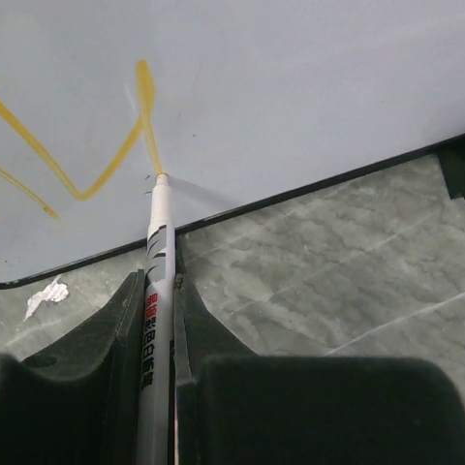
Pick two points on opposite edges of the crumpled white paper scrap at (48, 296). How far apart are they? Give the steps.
Actual span ≈ 3.2 cm
Opposite edges: (25, 315), (65, 284)
Span in the image = sqrt((65 - 25)^2 + (315 - 284)^2) = 51 px
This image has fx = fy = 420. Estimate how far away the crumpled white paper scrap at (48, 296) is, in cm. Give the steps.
Depth = focal length * actual span / span in the image = 420 * 3.2 / 51 = 26.4 cm
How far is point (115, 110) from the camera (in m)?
0.148
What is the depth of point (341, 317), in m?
0.220
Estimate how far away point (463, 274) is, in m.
0.209
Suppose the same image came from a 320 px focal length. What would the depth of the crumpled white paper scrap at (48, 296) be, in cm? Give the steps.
Depth = focal length * actual span / span in the image = 320 * 3.2 / 51 = 20.1 cm
